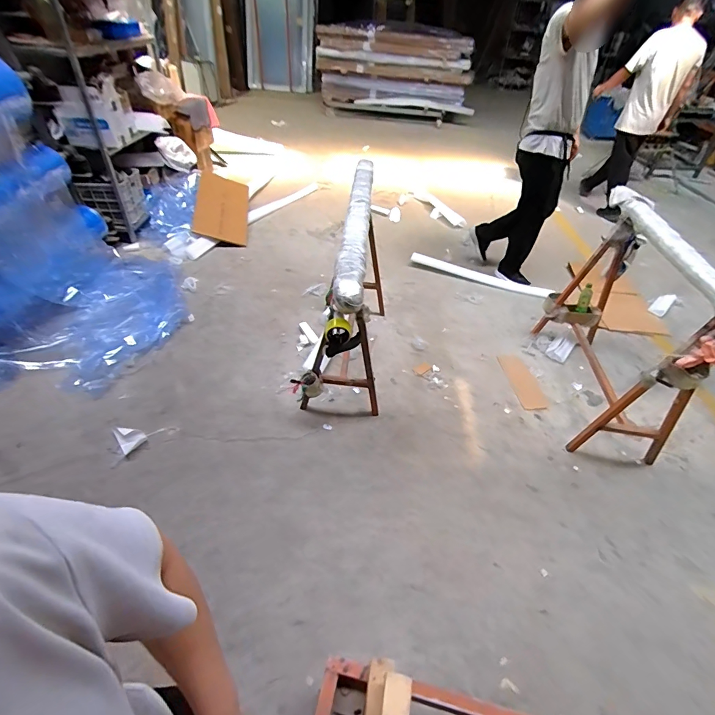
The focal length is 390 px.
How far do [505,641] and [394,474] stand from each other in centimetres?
68.1

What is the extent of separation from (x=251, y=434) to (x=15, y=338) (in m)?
1.339

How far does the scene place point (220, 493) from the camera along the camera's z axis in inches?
62.91

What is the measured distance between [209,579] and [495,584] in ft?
3.247

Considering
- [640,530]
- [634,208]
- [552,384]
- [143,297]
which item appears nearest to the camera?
[640,530]

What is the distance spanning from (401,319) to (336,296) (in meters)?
1.363

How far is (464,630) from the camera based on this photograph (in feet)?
4.105

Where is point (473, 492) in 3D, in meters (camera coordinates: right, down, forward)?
(0.478, 0.559, 1.601)

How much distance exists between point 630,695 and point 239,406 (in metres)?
1.765

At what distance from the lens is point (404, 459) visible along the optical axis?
1.746 m

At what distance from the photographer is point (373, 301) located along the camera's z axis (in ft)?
8.008

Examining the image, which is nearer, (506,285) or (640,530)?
(640,530)

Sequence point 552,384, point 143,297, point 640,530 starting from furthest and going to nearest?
point 143,297 > point 552,384 > point 640,530

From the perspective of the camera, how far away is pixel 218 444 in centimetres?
176.2

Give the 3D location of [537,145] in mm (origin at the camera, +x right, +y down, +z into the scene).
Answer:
(1034, -1216, 2226)

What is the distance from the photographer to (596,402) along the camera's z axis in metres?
2.000

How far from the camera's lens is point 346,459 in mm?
1743

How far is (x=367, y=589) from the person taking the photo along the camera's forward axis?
134.8cm

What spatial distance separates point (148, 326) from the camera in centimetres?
226.9

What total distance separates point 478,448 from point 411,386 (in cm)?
47.9

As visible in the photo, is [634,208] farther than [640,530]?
Yes

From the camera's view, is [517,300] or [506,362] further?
[517,300]

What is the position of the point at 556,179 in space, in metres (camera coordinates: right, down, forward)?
(1.229, -1.101, 2.395)
